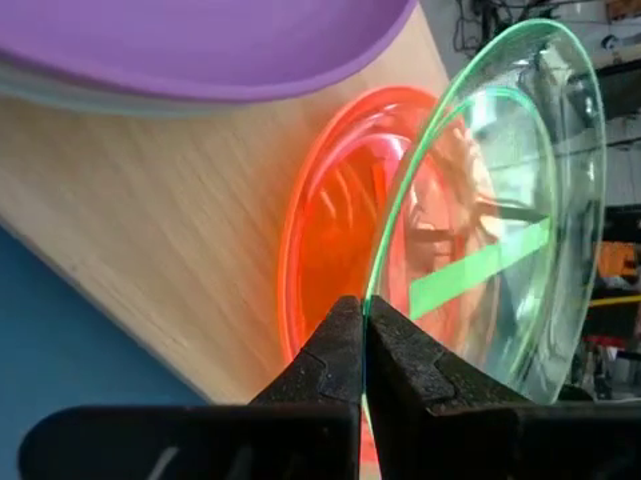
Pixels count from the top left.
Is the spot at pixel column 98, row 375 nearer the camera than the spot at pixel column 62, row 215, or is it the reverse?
the spot at pixel column 62, row 215

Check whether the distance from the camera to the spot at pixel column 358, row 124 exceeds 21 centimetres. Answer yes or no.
no

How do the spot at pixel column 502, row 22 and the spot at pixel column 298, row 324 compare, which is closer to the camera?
the spot at pixel column 298, row 324

